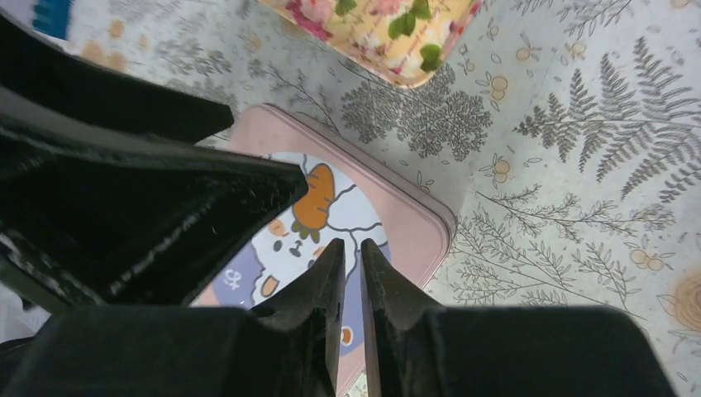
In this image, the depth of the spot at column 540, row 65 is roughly 25 cm.
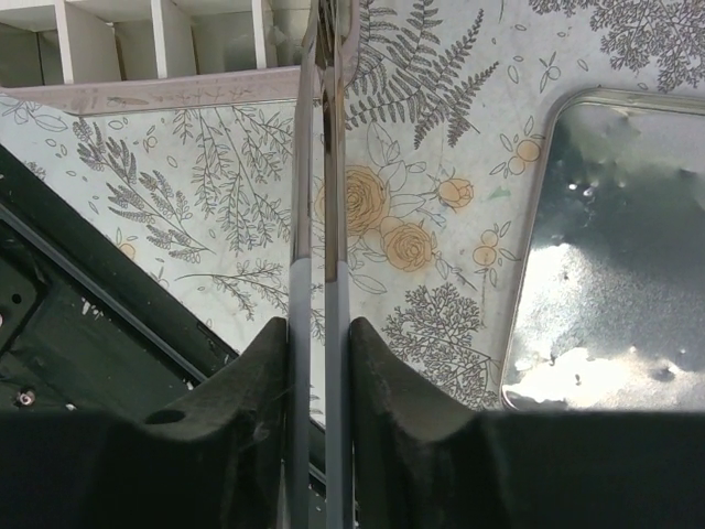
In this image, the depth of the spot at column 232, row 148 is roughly 27 cm.
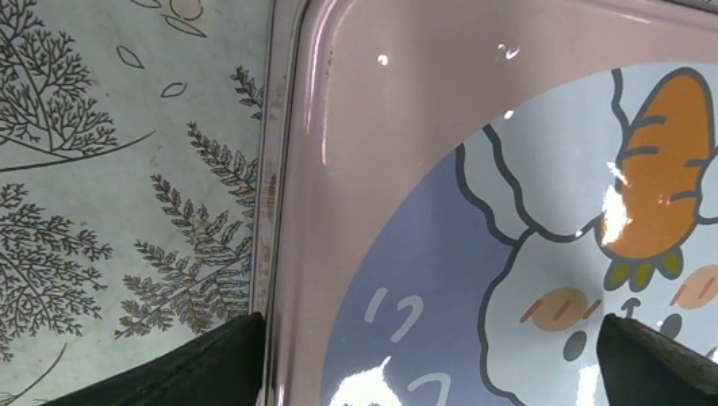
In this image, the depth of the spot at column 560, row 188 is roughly 13 cm.
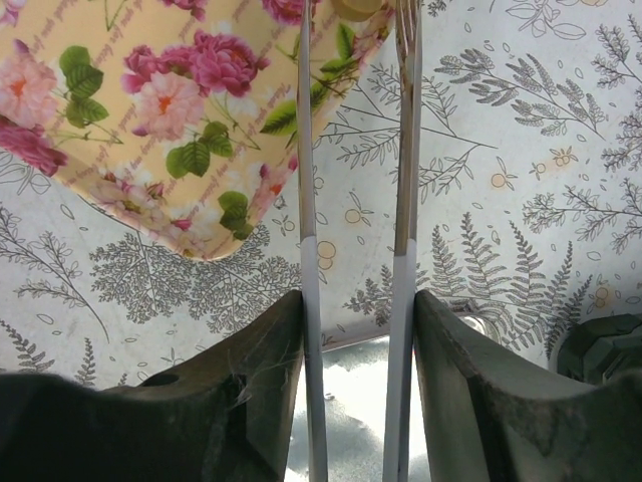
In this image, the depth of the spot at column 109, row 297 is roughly 24 cm.
